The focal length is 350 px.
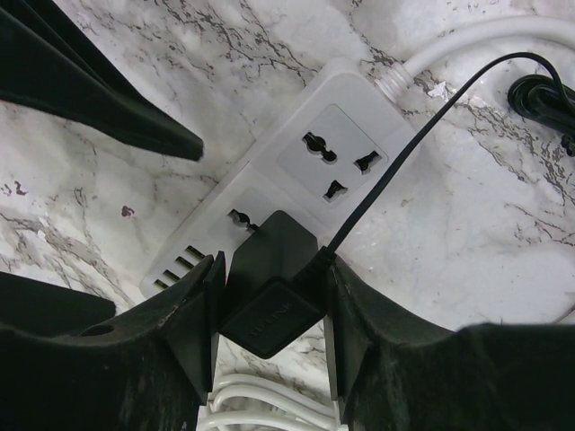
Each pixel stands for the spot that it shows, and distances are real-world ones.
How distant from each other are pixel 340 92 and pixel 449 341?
109 millimetres

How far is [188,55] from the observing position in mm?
174

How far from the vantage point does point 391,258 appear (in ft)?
0.64

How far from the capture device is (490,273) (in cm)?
18.6

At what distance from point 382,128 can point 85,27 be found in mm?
160

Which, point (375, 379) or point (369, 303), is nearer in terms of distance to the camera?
point (375, 379)

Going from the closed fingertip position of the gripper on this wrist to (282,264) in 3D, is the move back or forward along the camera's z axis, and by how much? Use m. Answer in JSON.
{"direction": "back", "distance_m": 0.026}

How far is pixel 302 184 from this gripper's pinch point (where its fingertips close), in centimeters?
3.6

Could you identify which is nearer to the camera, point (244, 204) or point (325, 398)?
point (244, 204)

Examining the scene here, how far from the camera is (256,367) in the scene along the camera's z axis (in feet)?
0.82

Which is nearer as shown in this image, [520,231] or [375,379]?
[375,379]

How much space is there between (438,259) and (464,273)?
0.02 metres

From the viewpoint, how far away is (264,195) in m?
0.16

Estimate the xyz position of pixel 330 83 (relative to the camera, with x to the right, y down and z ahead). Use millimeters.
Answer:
(15, -49, 129)

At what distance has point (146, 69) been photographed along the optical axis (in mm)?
181

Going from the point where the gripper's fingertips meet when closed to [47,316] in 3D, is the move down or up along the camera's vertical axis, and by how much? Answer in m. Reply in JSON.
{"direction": "down", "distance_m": 0.019}

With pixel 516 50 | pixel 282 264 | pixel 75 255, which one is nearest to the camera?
pixel 282 264

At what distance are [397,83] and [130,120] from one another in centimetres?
11.4

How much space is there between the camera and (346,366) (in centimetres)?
9.6

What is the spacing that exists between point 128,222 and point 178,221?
0.115ft

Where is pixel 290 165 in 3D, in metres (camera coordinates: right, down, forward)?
(0.000, -0.022, 0.148)

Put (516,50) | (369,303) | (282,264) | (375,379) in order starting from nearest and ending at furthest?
1. (375,379)
2. (369,303)
3. (282,264)
4. (516,50)

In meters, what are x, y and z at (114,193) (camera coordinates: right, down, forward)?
(-0.108, -0.015, 0.216)

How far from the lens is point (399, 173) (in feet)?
0.57

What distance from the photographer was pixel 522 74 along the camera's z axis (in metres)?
0.15

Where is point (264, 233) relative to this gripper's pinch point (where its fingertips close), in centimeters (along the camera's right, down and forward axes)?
(-0.5, -1.3, 0.2)

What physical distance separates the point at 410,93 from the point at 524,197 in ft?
0.24
